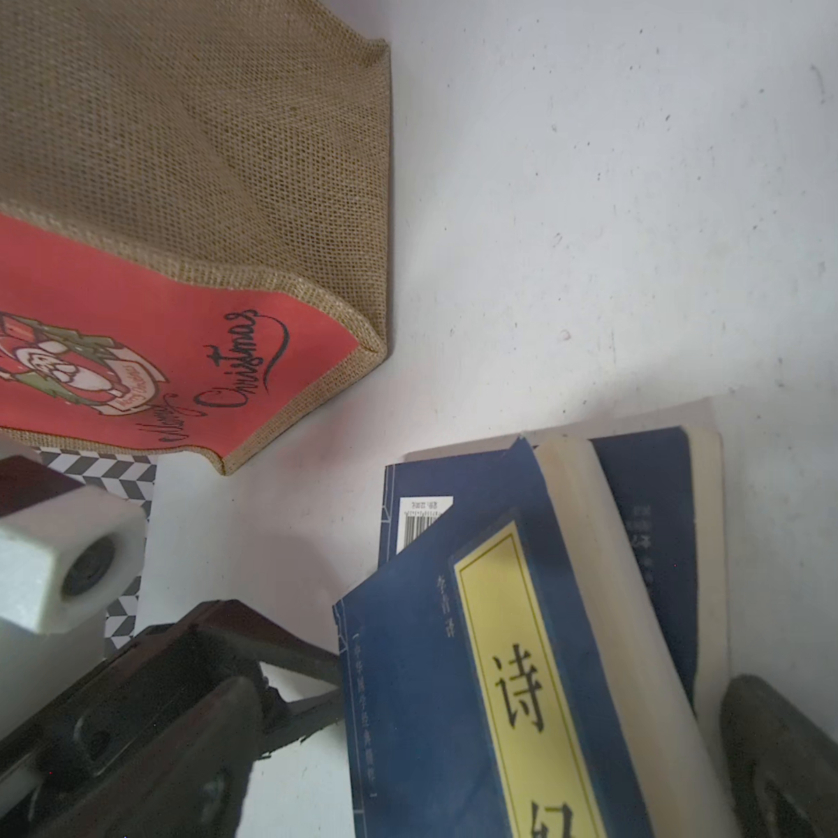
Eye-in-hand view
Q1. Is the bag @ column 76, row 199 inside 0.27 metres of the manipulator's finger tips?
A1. Yes.

